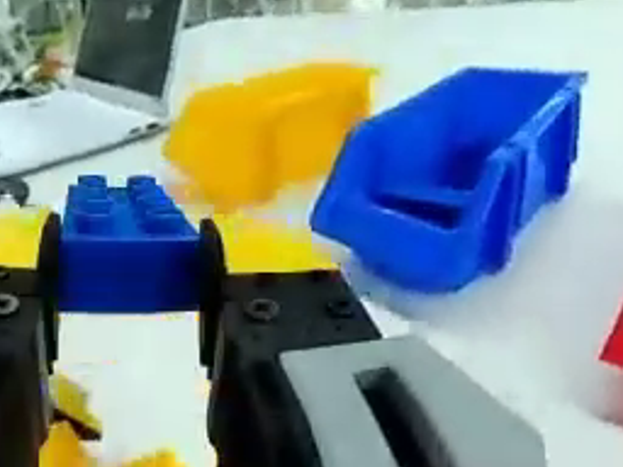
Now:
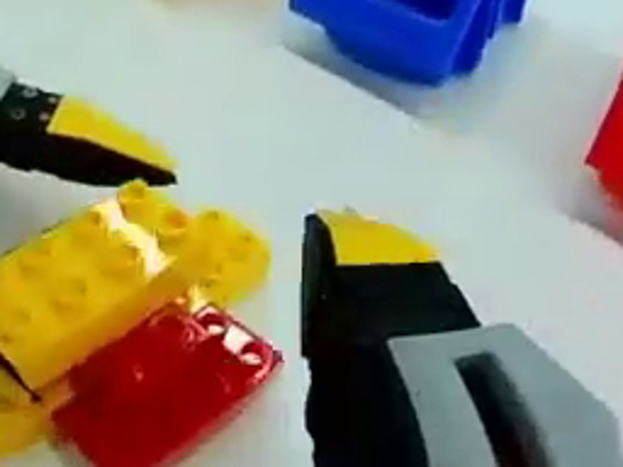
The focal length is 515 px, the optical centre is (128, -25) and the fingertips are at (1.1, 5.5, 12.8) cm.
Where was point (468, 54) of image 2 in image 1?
[495, 250]
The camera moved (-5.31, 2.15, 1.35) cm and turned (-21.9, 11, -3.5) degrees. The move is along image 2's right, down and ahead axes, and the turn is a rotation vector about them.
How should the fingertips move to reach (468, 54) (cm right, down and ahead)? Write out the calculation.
Same point in image 1: (495, 250)
Lens distortion: too large to triangulate
Estimated depth ≈ 24.4 cm
Right of the camera ≈ 19.4 cm
Down from the camera ≈ 4.5 cm
From the fingertips = (right, down, depth) − fingertips = (19.4, 4.5, 24.4) − (1.1, 5.5, 12.8) = (18.3, -1.0, 11.6) cm
Would the fingertips close on that exact spot? no
